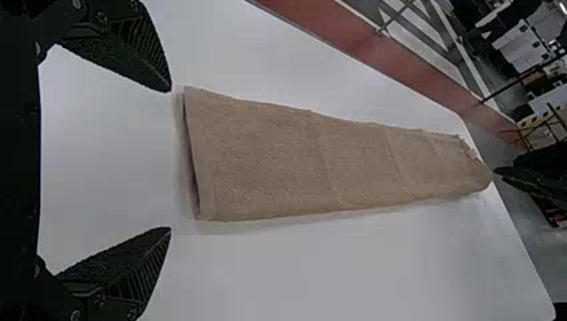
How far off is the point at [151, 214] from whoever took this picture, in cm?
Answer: 26.5 centimeters.
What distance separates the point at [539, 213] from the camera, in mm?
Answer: Roughly 4021 millimeters from the viewpoint.
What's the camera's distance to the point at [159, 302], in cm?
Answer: Roughly 23.7 centimeters.
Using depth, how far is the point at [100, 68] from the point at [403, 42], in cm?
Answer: About 424.2 centimeters.
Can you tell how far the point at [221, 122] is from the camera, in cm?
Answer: Roughly 35.8 centimeters.
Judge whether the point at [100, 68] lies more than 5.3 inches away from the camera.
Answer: Yes
